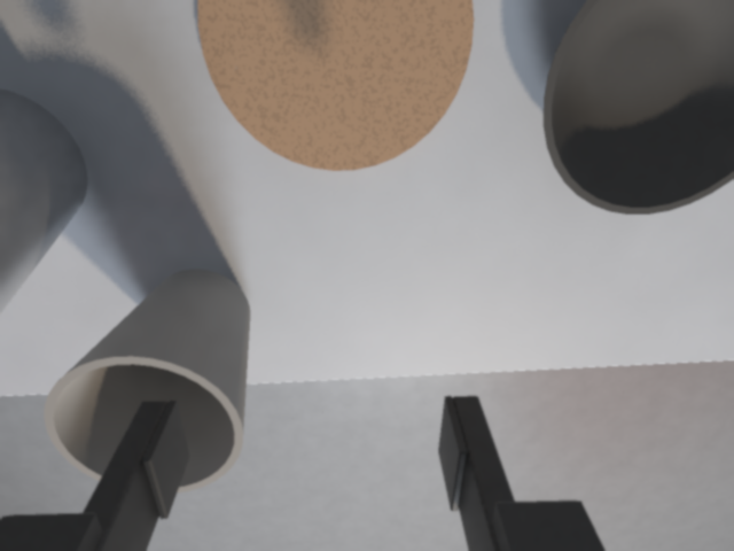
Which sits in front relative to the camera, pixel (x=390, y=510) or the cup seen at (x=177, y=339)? cup seen at (x=177, y=339)
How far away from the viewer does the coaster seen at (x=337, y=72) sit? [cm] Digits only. 17.9
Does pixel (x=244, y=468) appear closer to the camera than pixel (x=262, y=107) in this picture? no
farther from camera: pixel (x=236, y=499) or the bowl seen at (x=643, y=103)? pixel (x=236, y=499)
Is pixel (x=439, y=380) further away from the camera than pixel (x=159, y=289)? yes
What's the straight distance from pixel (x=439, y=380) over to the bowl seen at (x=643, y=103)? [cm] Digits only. 130.0
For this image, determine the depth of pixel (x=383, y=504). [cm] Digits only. 169.6
